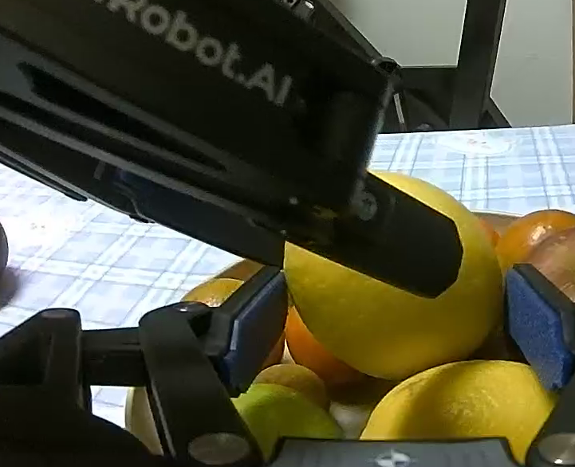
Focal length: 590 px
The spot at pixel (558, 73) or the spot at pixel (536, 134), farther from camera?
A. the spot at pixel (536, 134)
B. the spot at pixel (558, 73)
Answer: B
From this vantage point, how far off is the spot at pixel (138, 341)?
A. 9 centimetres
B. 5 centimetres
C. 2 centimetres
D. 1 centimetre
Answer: A
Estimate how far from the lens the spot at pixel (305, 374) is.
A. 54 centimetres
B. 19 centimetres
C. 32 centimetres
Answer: B
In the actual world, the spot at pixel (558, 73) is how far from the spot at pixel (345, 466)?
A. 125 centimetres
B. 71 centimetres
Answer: A
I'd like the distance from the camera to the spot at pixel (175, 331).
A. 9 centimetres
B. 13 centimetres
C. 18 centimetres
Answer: A
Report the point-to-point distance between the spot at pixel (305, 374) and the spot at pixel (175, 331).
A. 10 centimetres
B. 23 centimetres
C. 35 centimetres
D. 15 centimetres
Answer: A
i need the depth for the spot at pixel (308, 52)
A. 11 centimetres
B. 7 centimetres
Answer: B
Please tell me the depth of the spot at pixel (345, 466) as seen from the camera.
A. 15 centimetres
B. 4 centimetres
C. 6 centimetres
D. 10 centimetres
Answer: C
